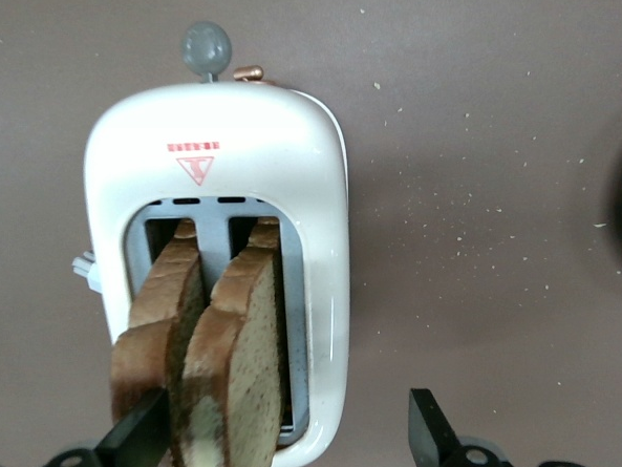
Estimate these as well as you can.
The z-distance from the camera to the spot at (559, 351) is 383 mm.
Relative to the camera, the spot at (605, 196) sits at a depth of 340 mm.
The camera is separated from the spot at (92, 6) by 321 mm.
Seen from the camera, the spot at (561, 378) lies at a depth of 391 mm.
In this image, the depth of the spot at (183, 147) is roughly 184 mm.
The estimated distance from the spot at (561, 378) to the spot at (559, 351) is 32 mm.
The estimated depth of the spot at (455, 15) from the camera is 309 mm.
